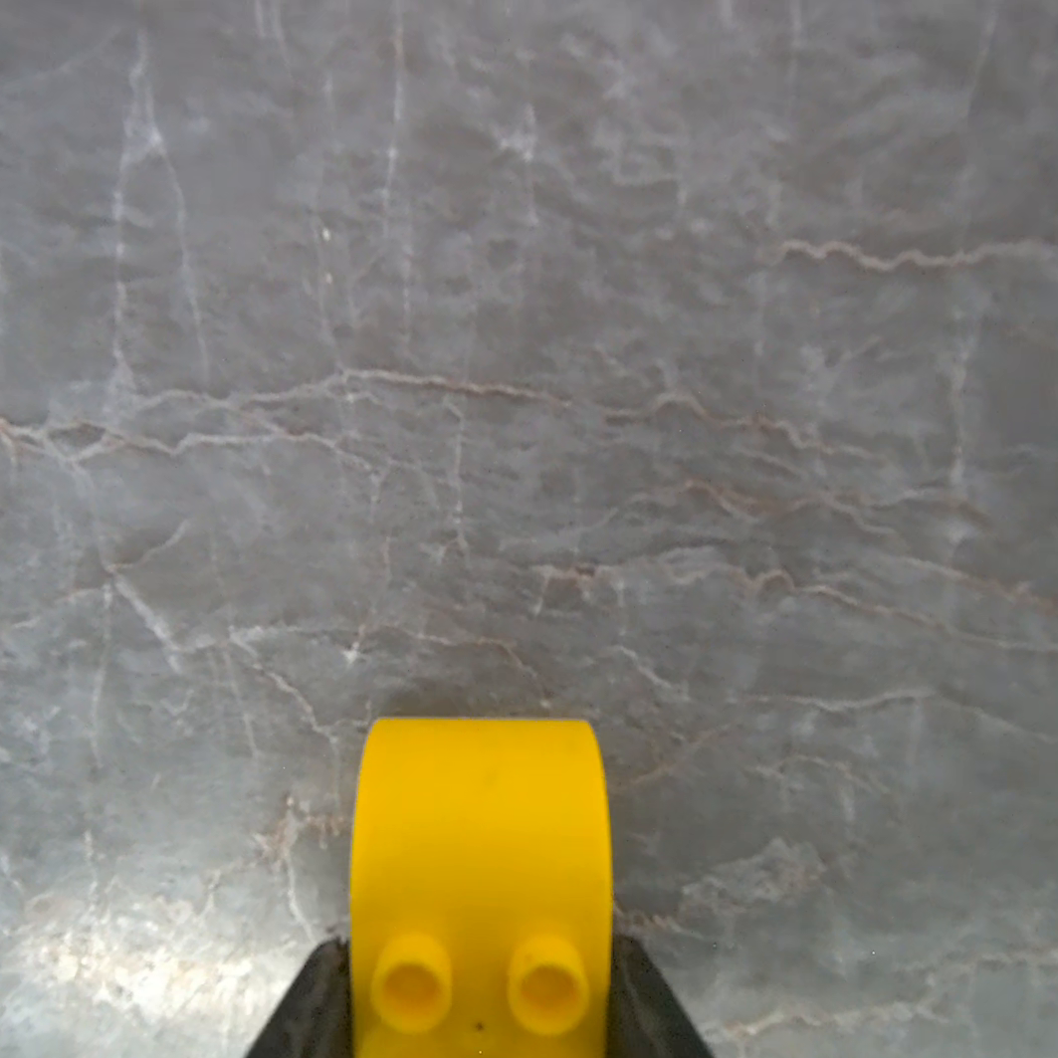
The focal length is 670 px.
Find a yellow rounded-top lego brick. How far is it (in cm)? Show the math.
Position in the image: (481, 831)
Edges: (351, 954), (608, 954)
Size in the image = 608 - 351 = 257 px
Actual size ≈ 3.1 cm
Depth = focal length × actual size / size in the image = 670 × 3.1 / 257 = 8.1 cm
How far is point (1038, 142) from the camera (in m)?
0.087
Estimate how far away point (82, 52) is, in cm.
8.7
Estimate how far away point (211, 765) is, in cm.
9.8
